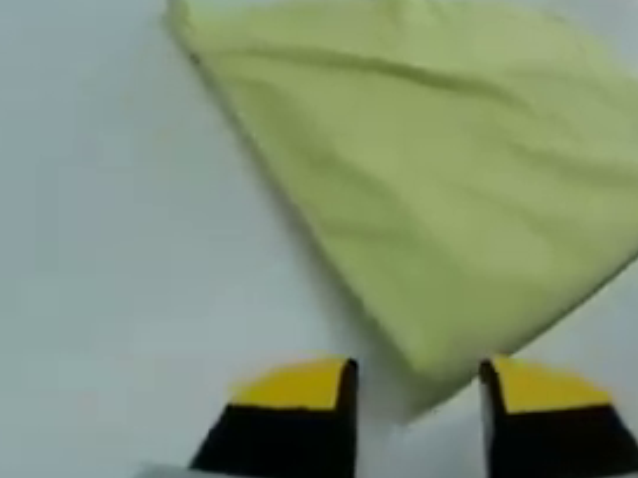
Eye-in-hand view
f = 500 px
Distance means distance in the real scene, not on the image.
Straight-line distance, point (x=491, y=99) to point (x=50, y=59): 22 cm.
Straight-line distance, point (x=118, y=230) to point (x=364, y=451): 9 cm.
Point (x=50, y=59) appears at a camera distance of 18 cm.
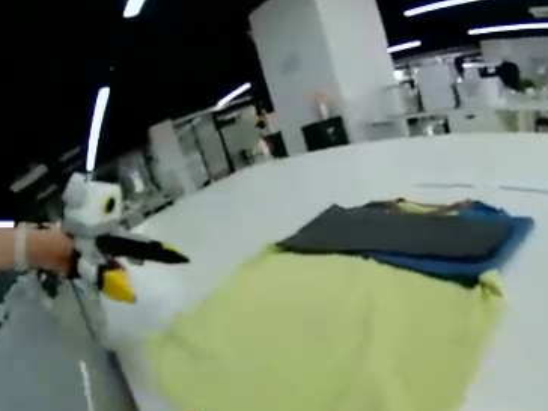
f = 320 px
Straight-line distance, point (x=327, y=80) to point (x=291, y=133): 79 cm.
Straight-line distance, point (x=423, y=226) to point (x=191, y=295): 36 cm.
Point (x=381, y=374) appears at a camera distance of 19 cm.
